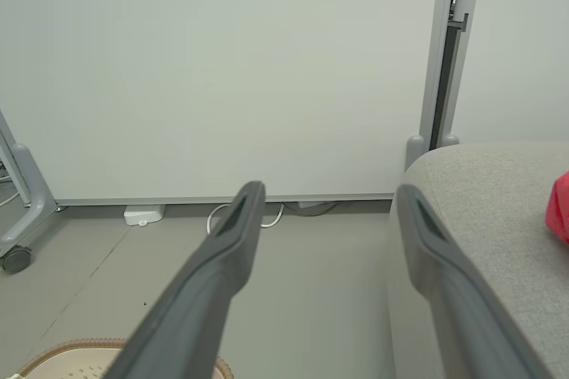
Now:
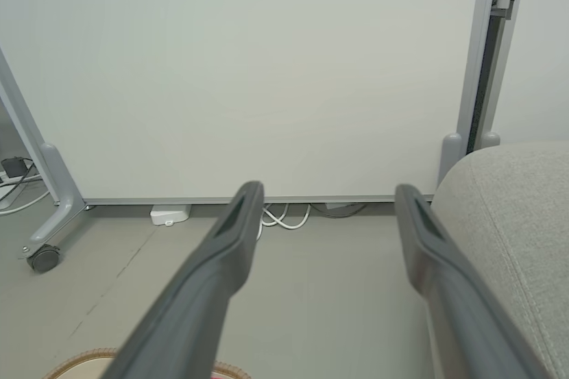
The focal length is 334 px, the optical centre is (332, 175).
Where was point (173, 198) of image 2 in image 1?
[146, 198]
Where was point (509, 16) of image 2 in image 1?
[464, 28]
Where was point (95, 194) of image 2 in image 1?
[67, 195]
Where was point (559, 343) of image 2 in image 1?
hidden
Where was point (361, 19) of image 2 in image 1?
[329, 28]
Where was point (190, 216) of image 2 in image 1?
[164, 217]
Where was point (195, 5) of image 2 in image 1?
[170, 10]
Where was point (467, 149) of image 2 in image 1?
[428, 150]
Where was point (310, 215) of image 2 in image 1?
[283, 214]
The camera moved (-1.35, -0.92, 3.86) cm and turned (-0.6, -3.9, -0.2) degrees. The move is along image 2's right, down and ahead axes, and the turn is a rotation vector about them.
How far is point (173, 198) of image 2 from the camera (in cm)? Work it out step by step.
Same point in image 1: (146, 198)
Lens distortion: small
Corrected for the turn = (146, 198) rotated by (0.6, 3.9, 0.2) degrees = (175, 193)
Disparity in y = 193 - 198 = -5 px, too small to triangulate
Depth ≈ 85.2 cm
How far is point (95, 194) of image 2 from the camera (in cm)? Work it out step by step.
Same point in image 1: (67, 195)
Lens distortion: small
Corrected for the turn = (67, 195) rotated by (0.6, 3.9, 0.2) degrees = (102, 190)
Disparity in x = 102 - 95 = 7 px, too small to triangulate
Depth ≈ 86.1 cm
